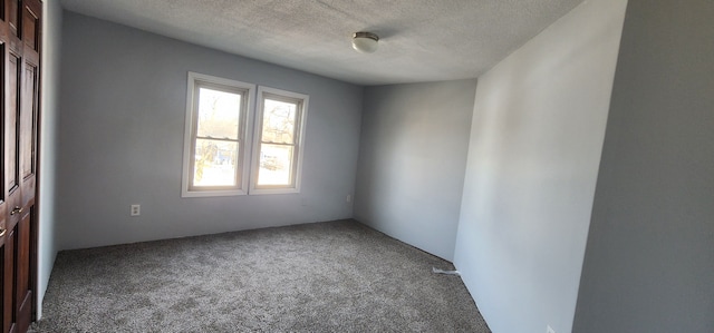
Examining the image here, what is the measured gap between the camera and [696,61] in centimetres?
133

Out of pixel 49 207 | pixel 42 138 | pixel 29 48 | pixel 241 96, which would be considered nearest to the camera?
pixel 29 48

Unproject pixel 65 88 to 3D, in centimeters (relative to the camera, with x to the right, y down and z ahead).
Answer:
(-253, -68, 275)

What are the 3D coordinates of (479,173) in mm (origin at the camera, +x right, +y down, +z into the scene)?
(1184, 65, 3072)

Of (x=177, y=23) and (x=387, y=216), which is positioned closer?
(x=177, y=23)

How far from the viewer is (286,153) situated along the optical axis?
4363mm

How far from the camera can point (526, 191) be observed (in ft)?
6.86

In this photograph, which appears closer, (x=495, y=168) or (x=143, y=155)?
(x=495, y=168)

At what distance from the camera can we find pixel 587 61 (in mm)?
1573

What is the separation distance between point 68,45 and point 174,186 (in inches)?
60.4

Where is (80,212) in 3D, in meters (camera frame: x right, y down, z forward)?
(-2.57, 0.43, 2.95)

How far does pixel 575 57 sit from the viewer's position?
5.55 feet

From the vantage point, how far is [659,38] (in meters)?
1.34

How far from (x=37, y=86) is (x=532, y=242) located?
299 cm

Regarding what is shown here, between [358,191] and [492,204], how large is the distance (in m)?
2.57

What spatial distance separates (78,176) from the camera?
2.90 meters

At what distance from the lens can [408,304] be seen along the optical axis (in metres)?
2.60

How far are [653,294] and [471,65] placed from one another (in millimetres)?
2266

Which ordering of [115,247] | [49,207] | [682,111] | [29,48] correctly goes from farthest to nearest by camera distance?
1. [115,247]
2. [49,207]
3. [29,48]
4. [682,111]

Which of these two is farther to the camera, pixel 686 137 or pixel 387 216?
pixel 387 216

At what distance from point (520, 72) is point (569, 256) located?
1445mm

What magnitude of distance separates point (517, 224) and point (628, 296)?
758mm

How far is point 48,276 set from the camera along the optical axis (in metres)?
2.38
